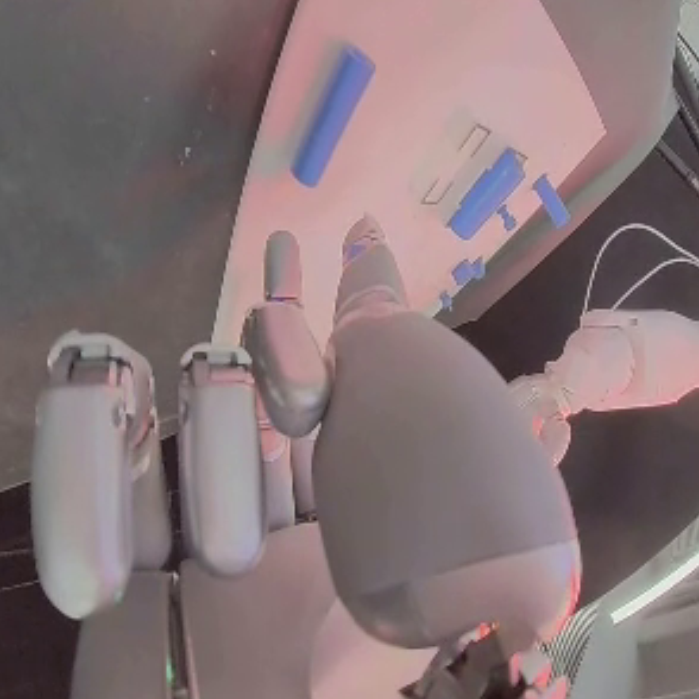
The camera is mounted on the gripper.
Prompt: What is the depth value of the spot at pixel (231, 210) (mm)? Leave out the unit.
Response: 145

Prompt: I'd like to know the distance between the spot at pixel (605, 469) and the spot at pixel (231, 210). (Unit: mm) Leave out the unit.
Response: 1036

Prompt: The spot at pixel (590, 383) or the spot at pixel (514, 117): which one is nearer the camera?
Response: spot at pixel (514, 117)

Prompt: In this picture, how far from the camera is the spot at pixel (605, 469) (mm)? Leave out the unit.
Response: 728

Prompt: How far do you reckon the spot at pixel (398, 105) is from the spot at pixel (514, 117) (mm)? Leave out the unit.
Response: 107

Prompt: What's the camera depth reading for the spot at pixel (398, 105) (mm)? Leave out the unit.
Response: 137

